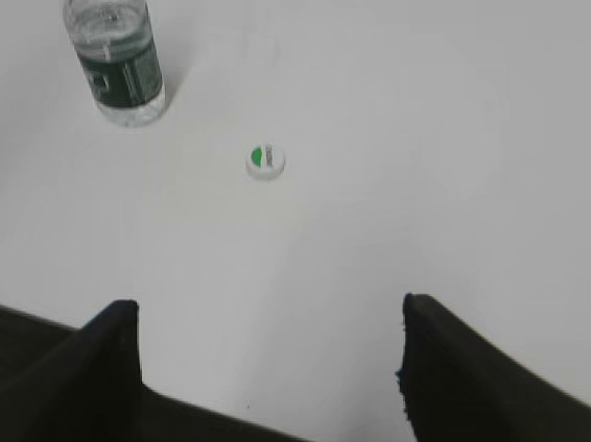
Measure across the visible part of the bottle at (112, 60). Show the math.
Physical span ≈ 5.3 cm
Opposite edges: (83, 67), (155, 51)
Span in the image = √((155 - 83)² + (67 - 51)²) = 74 px
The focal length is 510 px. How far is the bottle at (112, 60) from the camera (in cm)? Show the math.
Distance = focal length · physical span / span in the image = 510 · 5.3 / 74 = 36.5 cm
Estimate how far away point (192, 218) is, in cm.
39.3
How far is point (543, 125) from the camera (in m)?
0.455
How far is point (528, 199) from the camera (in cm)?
41.6
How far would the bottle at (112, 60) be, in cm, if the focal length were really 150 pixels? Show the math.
Distance = focal length · physical span / span in the image = 150 · 5.3 / 74 = 10.7 cm
